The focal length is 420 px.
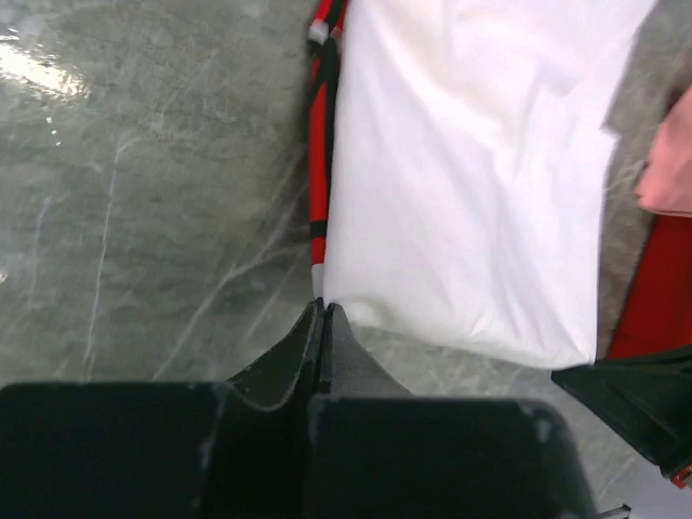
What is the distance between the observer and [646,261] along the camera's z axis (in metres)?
0.487

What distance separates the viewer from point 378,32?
20.8 cm

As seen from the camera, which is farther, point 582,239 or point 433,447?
point 582,239

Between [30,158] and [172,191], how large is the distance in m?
0.052

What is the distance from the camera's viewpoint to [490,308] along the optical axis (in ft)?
0.814

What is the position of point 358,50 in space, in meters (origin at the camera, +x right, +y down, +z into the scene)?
(0.007, -0.102, 0.202)

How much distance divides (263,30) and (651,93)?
0.419 metres

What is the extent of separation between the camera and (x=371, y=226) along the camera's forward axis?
0.678ft

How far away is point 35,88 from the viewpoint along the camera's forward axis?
0.501 ft

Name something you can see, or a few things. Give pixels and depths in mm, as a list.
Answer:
- pink cloth (670, 162): 446 mm

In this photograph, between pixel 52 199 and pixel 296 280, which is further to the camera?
pixel 296 280

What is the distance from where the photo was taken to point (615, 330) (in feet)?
1.633

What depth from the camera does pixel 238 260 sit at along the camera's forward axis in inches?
8.37

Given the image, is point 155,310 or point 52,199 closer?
point 52,199

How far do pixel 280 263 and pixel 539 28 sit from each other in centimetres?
22.7

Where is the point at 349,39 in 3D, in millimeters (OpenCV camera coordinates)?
(3, -106, 200)

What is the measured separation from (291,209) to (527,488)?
20.3 cm

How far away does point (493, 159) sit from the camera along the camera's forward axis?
0.257m
